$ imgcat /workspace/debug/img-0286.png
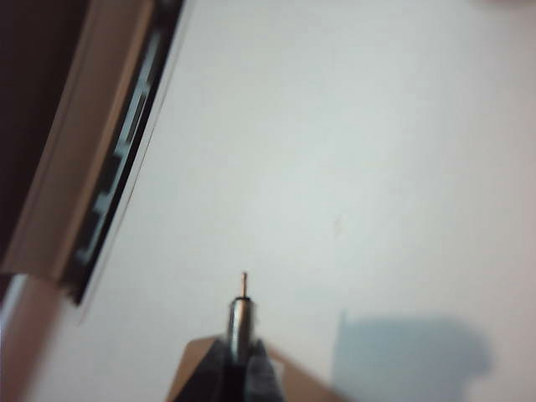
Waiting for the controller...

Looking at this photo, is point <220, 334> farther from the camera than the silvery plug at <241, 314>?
Yes.

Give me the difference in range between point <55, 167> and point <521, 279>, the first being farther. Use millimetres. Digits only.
249

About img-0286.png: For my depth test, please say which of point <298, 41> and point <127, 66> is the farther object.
point <127, 66>

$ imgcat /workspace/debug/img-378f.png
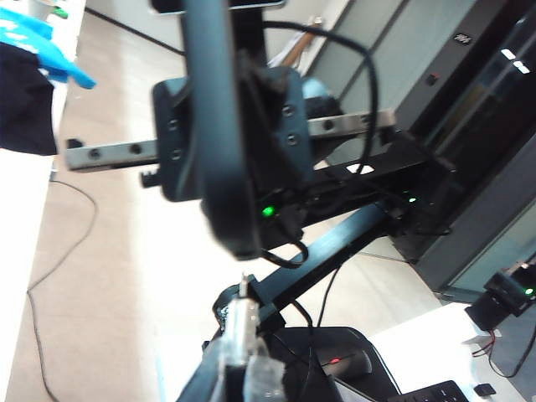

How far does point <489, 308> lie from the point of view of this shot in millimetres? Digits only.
723

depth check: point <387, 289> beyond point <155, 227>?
Yes.

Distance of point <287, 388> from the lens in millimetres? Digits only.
561

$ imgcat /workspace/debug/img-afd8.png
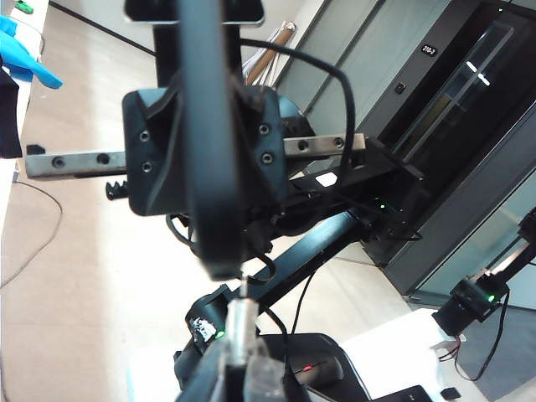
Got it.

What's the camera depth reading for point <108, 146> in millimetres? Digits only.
2418

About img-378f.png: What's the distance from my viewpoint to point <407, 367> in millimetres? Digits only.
697

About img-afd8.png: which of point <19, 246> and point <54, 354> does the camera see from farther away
point <19, 246>

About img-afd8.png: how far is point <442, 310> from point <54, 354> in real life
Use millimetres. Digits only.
1168

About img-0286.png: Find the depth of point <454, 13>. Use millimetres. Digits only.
261

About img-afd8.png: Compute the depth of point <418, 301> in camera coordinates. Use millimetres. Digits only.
3160

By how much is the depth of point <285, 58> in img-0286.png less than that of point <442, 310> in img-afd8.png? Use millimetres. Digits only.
434

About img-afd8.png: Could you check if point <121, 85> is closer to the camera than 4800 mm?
Yes.

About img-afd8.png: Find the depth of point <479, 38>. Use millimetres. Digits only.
3069

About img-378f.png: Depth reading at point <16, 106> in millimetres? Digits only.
664

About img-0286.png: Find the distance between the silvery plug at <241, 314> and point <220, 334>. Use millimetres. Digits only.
244

